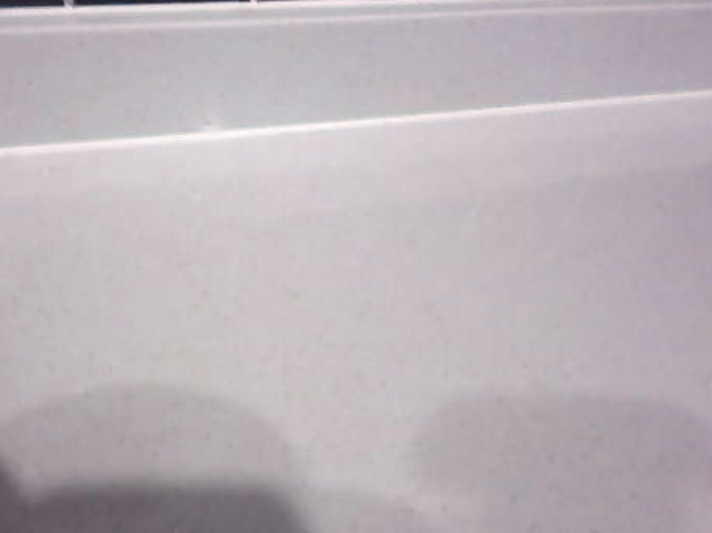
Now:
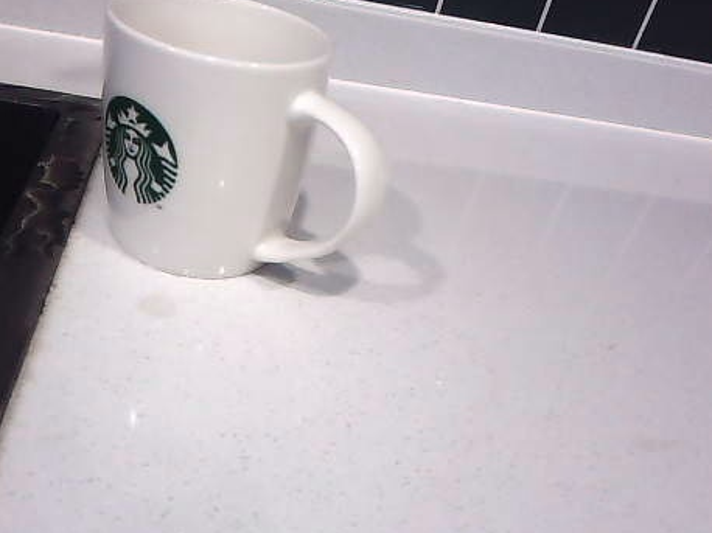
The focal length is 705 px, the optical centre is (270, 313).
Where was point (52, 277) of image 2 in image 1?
out of view
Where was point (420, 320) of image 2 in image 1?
out of view
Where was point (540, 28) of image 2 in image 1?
out of view
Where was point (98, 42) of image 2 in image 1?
out of view
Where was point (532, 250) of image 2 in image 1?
[533, 527]
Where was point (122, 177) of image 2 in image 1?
out of view
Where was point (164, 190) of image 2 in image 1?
out of view
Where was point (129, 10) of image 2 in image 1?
out of view
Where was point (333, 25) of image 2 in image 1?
[86, 62]
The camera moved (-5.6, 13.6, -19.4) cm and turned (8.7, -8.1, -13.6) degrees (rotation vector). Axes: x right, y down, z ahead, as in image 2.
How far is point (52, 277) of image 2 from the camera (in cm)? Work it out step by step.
Match in image 1: out of view, so can't triangulate
Depth by eye ~ 27.1 cm
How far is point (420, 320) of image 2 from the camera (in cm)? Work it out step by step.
Match in image 1: out of view, so can't triangulate
Depth by eye ~ 29.4 cm
